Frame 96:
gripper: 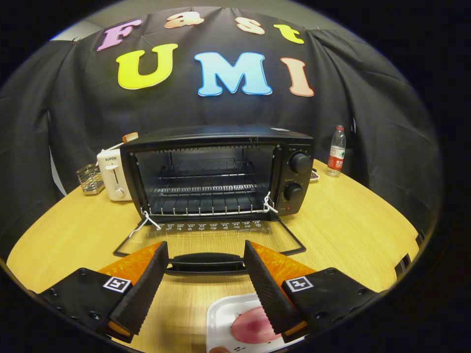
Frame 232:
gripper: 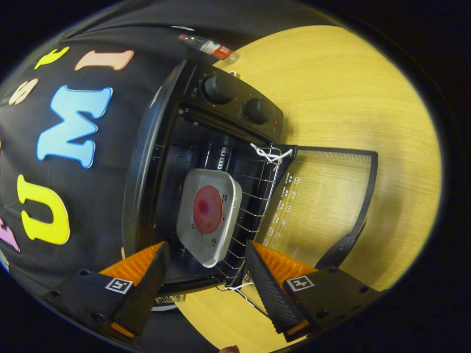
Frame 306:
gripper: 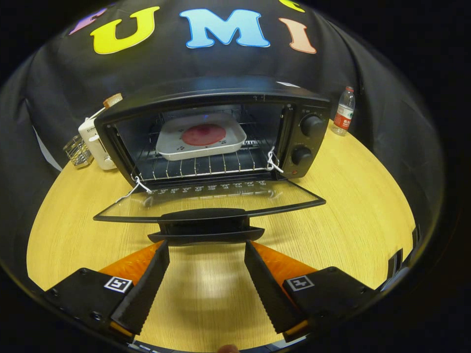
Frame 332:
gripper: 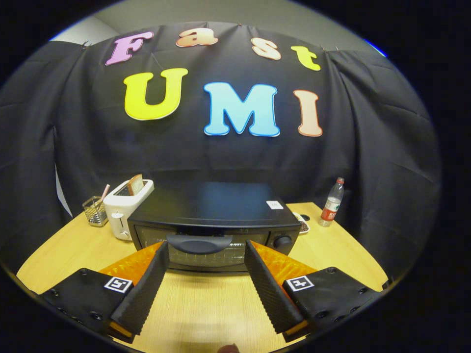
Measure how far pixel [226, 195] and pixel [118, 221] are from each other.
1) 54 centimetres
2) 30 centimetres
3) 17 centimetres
2
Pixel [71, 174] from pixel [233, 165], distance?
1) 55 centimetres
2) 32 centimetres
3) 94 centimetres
3
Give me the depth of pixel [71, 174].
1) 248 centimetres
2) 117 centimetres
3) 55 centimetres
3
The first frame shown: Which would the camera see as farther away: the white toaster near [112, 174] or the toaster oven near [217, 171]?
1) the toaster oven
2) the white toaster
1
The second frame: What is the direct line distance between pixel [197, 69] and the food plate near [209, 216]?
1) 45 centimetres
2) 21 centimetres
2
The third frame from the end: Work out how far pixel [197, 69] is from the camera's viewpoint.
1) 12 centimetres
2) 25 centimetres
1
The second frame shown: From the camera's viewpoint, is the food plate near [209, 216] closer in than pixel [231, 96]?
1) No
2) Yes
1
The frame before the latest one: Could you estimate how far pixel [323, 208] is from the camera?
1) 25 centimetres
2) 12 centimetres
1
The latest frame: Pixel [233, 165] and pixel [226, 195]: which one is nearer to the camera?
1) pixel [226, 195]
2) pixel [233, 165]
1
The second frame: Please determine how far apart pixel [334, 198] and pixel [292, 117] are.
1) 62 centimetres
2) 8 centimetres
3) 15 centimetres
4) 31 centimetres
3
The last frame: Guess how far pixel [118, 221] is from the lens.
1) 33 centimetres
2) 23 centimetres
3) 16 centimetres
1
